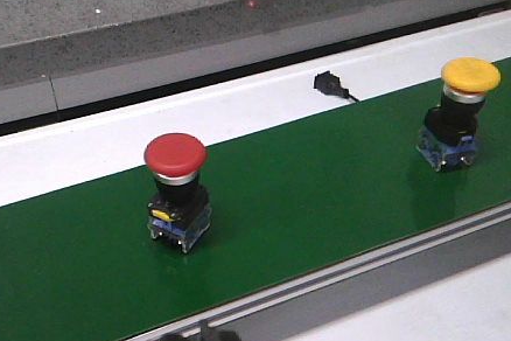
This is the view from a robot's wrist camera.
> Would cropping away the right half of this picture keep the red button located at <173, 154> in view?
yes
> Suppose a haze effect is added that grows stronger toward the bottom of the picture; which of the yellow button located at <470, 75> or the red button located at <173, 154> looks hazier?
the red button
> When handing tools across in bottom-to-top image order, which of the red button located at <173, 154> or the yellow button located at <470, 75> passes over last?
the yellow button
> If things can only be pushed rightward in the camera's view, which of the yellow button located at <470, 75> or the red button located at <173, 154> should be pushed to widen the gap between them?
the yellow button
